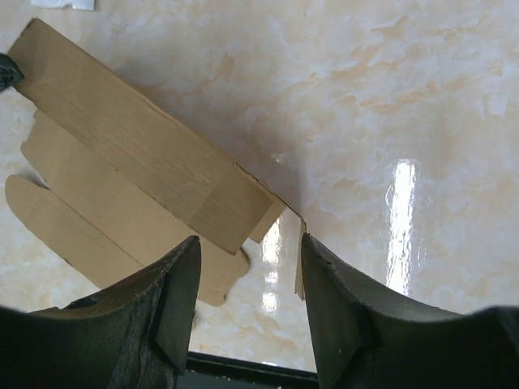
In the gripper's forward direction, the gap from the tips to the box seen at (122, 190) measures 12.8 centimeters.
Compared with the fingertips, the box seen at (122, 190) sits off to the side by 13.3 centimeters to the left.
